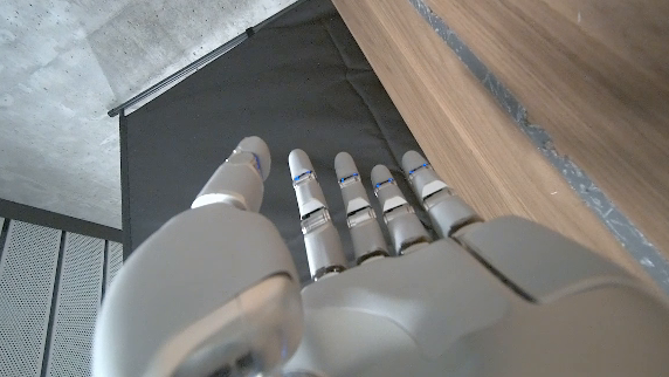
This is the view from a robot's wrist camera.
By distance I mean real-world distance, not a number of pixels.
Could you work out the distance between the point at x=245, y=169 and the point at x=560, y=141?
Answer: about 20.8 cm
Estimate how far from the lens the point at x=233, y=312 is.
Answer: about 4.5 cm
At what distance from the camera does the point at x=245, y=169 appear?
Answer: about 10.0 cm
